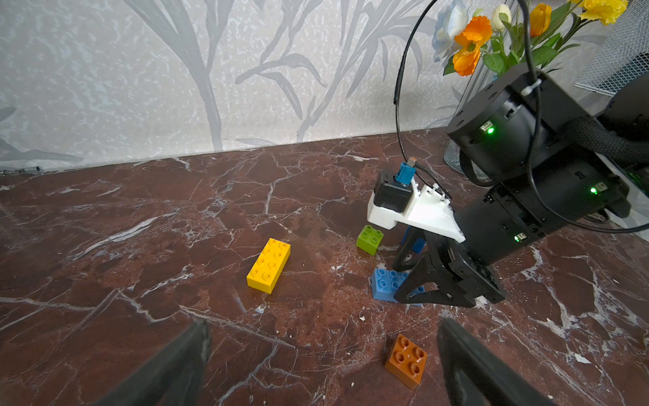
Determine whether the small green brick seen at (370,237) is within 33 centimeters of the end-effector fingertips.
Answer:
Yes
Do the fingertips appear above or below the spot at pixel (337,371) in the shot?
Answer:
Above
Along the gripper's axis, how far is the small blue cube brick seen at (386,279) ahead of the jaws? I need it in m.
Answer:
0.161 meters
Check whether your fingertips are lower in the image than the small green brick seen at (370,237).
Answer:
Yes
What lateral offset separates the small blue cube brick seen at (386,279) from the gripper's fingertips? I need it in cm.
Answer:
8.3 centimeters to the right
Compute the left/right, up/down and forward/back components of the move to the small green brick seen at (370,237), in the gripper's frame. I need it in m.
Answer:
0.072 meters to the right; 0.116 meters down; 0.226 meters forward
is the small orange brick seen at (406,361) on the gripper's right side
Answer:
Yes
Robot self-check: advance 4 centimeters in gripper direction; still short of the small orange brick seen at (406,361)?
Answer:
Yes
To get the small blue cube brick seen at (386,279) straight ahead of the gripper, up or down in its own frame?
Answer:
Down
